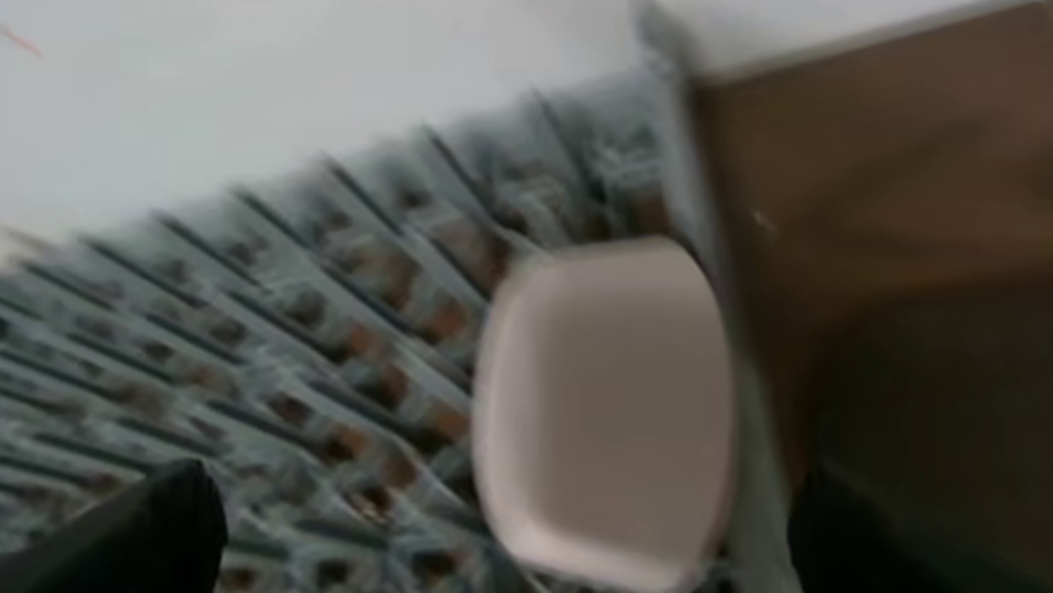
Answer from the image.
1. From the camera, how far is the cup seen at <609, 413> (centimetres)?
19.6 cm
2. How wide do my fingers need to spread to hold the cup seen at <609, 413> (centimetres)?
7.5 cm
